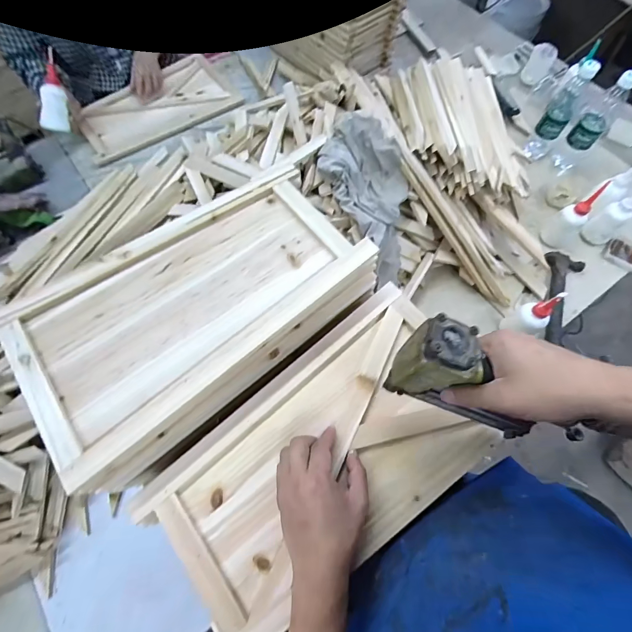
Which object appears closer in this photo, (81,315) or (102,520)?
(81,315)

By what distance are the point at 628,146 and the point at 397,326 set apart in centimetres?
98.6

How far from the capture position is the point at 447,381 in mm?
318

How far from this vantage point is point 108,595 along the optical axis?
599 millimetres

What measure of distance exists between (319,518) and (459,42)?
143.5 centimetres

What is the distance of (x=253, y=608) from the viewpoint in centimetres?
37.9

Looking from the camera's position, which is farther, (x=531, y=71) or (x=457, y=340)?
(x=531, y=71)

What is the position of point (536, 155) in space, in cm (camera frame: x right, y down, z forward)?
(60.1, -43.6, 94.5)

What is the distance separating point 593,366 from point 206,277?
42.2cm

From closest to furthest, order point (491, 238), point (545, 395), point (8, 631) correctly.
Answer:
point (545, 395) → point (8, 631) → point (491, 238)

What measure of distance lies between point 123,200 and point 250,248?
0.49m

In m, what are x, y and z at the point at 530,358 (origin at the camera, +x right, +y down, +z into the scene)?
(0.184, 0.036, 0.298)

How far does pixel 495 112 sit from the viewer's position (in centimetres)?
84.6

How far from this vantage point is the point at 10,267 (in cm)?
72.0

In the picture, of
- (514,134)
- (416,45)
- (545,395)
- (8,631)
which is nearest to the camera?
(545,395)

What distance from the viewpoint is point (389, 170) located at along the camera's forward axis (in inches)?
28.89

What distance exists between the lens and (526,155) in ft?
2.97

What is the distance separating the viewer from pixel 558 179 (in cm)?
87.5

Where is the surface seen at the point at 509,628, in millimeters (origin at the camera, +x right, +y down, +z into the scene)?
(126, 203, 226)

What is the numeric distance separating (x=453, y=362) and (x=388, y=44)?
1071 mm

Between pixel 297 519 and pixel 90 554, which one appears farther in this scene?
pixel 90 554

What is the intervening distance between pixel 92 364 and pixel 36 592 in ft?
1.51

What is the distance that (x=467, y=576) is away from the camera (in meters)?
0.28
